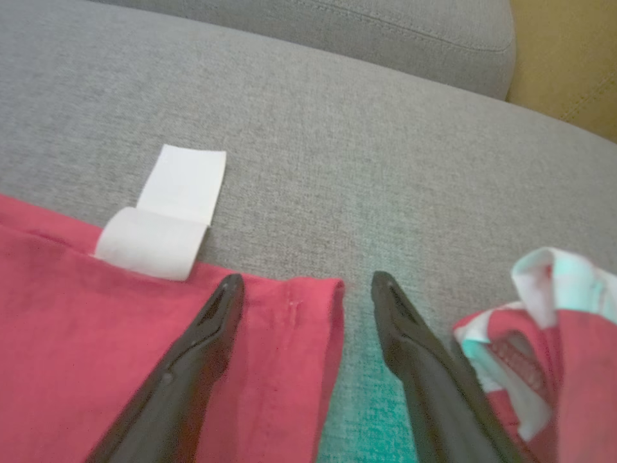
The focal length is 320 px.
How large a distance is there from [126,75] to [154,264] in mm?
101

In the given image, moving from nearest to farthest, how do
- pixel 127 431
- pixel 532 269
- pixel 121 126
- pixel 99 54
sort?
pixel 127 431 → pixel 532 269 → pixel 121 126 → pixel 99 54

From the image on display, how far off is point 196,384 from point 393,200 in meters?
0.10

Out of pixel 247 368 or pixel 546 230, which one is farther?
pixel 546 230

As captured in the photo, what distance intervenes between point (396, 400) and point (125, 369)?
7.9 cm

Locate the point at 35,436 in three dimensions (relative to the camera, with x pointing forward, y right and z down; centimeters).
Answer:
(6.6, -6.4, 4.7)

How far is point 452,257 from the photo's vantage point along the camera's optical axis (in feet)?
0.42

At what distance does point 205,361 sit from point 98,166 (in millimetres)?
85

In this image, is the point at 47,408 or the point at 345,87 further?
the point at 345,87

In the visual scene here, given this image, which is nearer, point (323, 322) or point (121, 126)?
point (323, 322)

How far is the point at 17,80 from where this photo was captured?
127 millimetres

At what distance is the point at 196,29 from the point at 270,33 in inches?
5.19

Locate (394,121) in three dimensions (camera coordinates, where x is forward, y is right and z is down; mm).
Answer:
(176, 46, -59)

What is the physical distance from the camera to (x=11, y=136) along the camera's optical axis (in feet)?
0.37

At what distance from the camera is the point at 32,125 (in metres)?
0.12

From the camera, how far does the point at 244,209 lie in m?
0.12

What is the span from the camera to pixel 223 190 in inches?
4.77

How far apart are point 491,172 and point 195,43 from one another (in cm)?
17.4

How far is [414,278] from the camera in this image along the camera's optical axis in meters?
0.12

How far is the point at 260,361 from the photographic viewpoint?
0.09 m

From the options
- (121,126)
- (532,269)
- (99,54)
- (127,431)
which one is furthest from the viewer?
(99,54)

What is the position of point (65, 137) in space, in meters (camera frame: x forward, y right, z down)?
(0.117, -0.090, -0.035)

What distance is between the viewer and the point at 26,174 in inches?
4.20
